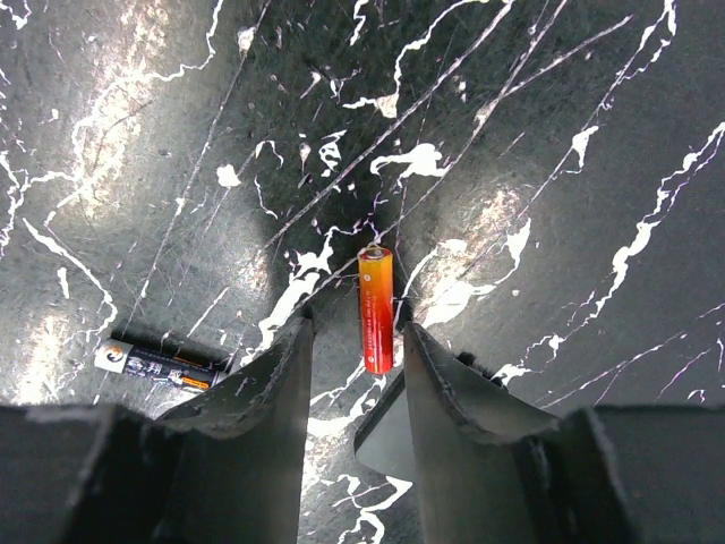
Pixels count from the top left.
- Looking at this photo, what's the depth of the orange battery @ (376,308)? Round it. Say it as you would aloud.
- fourteen centimetres
- What is the distance between the orange battery @ (376,308) and the black battery @ (159,363), measured point to point? Round it. Say it as you would aloud.
- eight centimetres
- In the actual world, the spot at (468,379) is how far from the spot at (206,474)? Round it. Say it as you would aloud.
- six centimetres
